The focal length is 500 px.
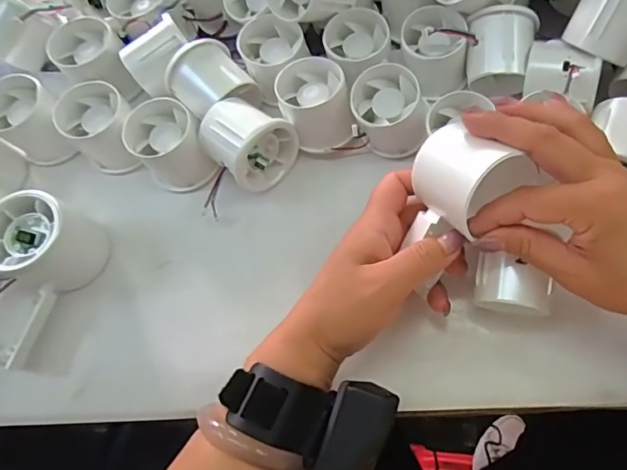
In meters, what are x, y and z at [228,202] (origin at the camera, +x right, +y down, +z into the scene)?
(-0.062, -0.026, 0.398)

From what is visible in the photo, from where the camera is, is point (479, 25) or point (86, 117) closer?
point (479, 25)

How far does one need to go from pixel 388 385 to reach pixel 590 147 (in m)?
0.198

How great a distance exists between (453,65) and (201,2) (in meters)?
0.222

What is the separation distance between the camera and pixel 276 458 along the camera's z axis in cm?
28.5

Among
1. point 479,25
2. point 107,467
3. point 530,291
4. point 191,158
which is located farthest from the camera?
point 107,467

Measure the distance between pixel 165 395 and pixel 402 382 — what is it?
16.0 centimetres

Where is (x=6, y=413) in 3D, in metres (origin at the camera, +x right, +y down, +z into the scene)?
(-0.203, 0.120, 0.384)

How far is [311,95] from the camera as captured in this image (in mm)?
376

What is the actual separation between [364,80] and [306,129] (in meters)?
0.058

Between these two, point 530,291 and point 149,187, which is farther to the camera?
point 149,187

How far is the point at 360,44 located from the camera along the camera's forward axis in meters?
0.389

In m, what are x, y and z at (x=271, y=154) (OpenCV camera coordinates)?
(-0.030, -0.062, 0.395)

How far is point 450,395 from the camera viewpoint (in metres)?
0.331

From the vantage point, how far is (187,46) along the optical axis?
0.400 m

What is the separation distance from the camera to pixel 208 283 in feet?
1.260

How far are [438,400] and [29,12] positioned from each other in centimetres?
43.8

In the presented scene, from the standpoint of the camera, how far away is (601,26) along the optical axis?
305 millimetres

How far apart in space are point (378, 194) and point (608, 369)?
0.624 ft

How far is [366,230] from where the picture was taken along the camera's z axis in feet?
0.959

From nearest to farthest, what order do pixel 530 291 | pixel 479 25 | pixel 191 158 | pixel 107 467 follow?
pixel 530 291 → pixel 479 25 → pixel 191 158 → pixel 107 467

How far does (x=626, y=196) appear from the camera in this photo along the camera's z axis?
8.74 inches
